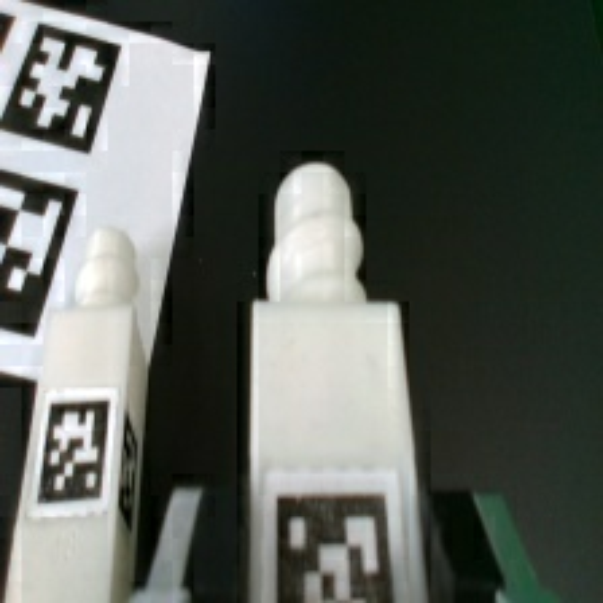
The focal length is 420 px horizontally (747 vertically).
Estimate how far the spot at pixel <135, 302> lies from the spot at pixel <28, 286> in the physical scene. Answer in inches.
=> 1.8 in
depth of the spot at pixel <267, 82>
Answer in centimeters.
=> 25.3 cm
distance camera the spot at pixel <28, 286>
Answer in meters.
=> 0.192 m
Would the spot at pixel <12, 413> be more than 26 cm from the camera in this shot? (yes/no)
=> No
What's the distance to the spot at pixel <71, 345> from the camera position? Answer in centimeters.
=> 15.4 cm
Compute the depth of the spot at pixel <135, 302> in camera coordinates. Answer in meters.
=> 0.197 m
